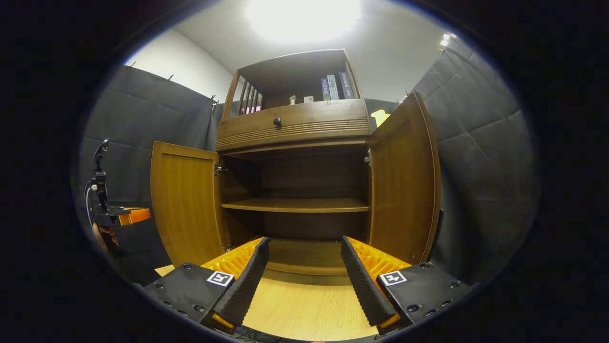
Which one is closer to the lens, the surface at (209, 75) or the surface at (274, 103), in this image?
(1) the surface at (209, 75)
(2) the surface at (274, 103)
2
Verify: the brown shoe cabinet at (295, 122) has smaller depth from the camera than the surface at (280, 76).
(1) No
(2) Yes
2
how far away is the surface at (179, 193) from the camera in this shot
(1) 327 mm
(2) 577 mm
1
what depth is the surface at (329, 287) at
(1) 145 mm
(2) 442 mm
(3) 253 mm
(4) 83 mm
2
